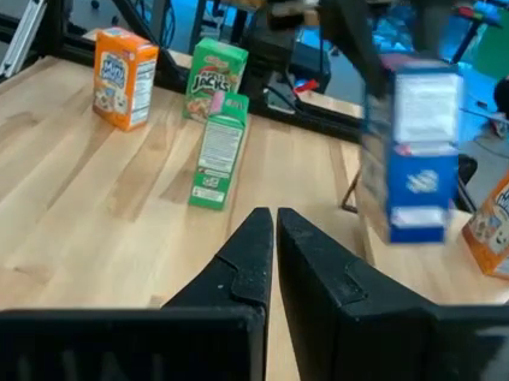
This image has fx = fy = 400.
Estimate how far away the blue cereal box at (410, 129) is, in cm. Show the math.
Physical size ≈ 12.3 cm
Edges: (403, 242), (415, 59)
Size in pixels = sqrt((415 - 403)^2 + (242 - 59)^2) = 183 px
Depth = focal length * physical size / size in pixels = 400 * 12.3 / 183 = 26.9 cm
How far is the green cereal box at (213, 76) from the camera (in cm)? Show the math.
Physical size ≈ 12.7 cm
Edges: (200, 122), (224, 43)
Size in pixels = sqrt((224 - 200)^2 + (122 - 43)^2) = 83 px
Depth = focal length * physical size / size in pixels = 400 * 12.7 / 83 = 61.2 cm
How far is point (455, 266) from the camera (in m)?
0.43
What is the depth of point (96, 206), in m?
0.42
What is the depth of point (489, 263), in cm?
42.6
